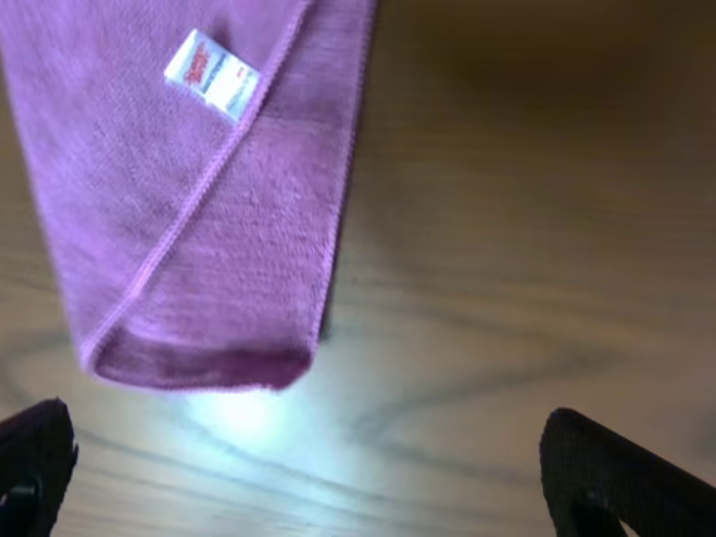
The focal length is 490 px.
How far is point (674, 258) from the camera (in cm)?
18.6
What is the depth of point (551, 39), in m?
0.182
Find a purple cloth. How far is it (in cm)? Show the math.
Position in the image: (190, 202)
Opposite edges: (35, 194), (343, 194)
Apparent size = 343 - 35 = 308 px
True size: about 13.8 cm
Depth = focal length * true size / apparent size = 490 * 13.8 / 308 = 22.0 cm
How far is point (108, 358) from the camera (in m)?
0.220
